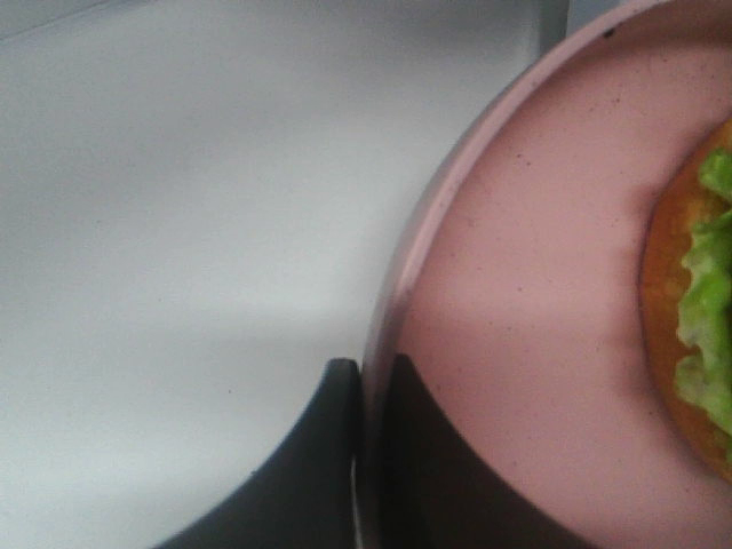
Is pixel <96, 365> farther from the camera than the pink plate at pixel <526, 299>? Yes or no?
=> Yes.
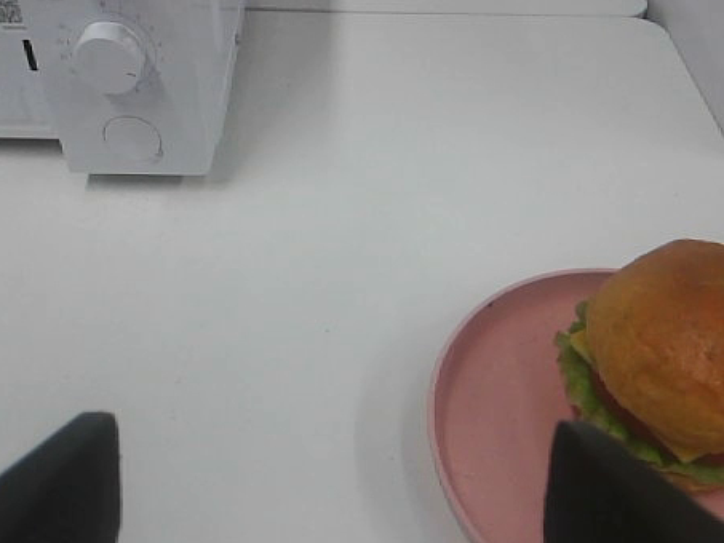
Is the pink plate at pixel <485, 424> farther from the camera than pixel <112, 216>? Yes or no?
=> No.
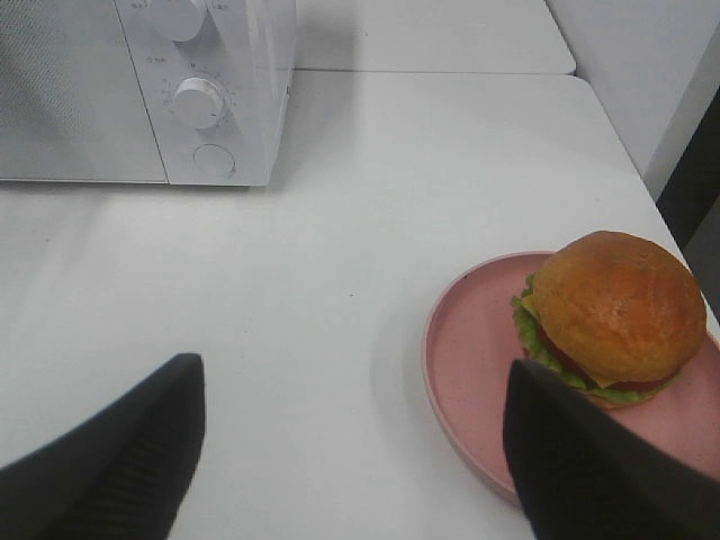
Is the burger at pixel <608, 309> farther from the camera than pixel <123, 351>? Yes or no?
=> No.
